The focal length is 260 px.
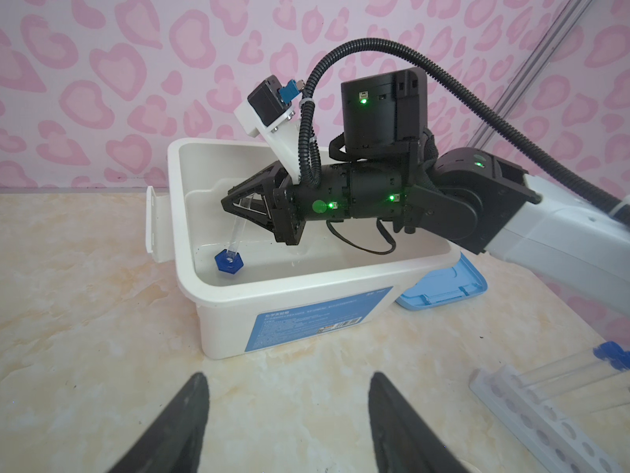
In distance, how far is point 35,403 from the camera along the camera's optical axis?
237mm

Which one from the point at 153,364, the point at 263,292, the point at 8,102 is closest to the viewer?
the point at 263,292

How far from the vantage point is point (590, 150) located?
0.667m

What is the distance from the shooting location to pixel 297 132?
0.864ft

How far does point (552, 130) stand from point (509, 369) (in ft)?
1.971

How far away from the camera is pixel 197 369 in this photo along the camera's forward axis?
12.21 inches

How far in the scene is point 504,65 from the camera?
27.62 inches

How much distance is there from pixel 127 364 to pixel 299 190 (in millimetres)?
273

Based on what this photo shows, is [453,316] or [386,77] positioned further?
[453,316]

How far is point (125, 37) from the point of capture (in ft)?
1.169

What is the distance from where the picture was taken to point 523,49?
69.3 centimetres

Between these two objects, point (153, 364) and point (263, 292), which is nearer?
point (263, 292)

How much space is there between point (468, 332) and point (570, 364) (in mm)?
155

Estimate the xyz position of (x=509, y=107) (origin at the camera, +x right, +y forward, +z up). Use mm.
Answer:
(515, 770, 322)

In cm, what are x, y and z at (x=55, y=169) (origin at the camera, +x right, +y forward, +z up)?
(-45.9, 41.8, 11.1)

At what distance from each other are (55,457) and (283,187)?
31.8cm

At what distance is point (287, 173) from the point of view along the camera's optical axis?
286 mm

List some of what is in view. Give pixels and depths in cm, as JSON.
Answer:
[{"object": "white bin", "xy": [224, 323], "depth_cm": 24.7}, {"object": "small cylinder", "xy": [234, 241], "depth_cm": 38.8}, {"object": "rack", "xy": [531, 413], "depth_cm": 38.0}]
